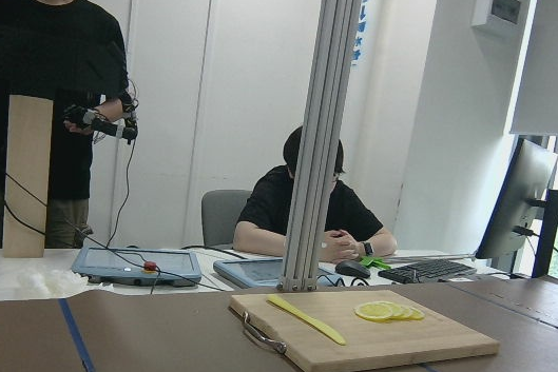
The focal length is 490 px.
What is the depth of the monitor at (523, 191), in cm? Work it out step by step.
True size ≈ 31.2 cm
Edge pixels: (500, 256), (541, 146)
Apparent size = √((541 - 500)² + (256 - 146)²) = 117 px
Distance = focal length · true size / apparent size = 490 · 31.2 / 117 = 130.7 cm
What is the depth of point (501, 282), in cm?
117.8
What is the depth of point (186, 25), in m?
2.577
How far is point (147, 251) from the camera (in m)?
1.318
